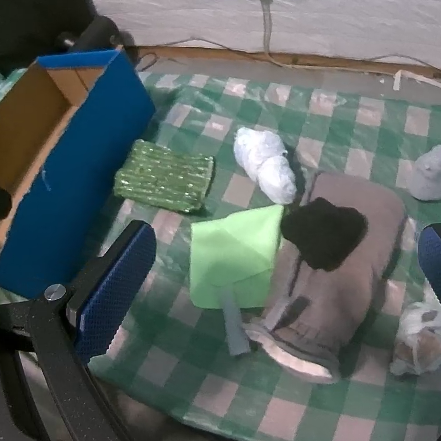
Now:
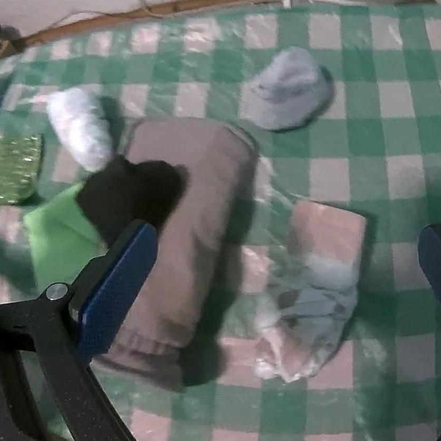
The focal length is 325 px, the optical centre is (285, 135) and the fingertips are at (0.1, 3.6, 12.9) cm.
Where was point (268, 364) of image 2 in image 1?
[404, 362]
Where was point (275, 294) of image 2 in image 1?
[420, 313]
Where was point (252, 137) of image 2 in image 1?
[404, 202]
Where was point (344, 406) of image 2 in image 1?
[437, 404]
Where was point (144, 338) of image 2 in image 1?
[328, 335]
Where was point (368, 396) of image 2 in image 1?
out of view
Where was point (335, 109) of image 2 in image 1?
out of view
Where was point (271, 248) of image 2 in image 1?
[408, 284]
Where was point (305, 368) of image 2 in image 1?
[433, 364]
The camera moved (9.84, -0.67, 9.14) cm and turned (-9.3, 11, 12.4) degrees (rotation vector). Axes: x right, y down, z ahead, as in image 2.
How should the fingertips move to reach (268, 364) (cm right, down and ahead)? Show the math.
Match in image 1: (404, 362)
Lens distortion: too large to triangulate
Depth by eye ≈ 15.7 cm
Right of the camera ≈ -1.0 cm
Down from the camera ≈ 13.5 cm
Offset = (right, down, depth) - fingertips = (-1.0, 13.5, 15.7) - (0.1, 3.6, 12.9) = (-1.1, 9.9, 2.8) cm
Would the fingertips close on that exact spot? no
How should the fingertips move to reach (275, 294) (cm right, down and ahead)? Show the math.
Match in image 1: (420, 313)
Lens distortion: too large to triangulate
Depth by eye ≈ 17.7 cm
Right of the camera ≈ -0.6 cm
Down from the camera ≈ 9.5 cm
Offset = (right, down, depth) - fingertips = (-0.6, 9.5, 17.7) - (0.1, 3.6, 12.9) = (-0.7, 5.9, 4.8) cm
Would the fingertips close on that exact spot? no
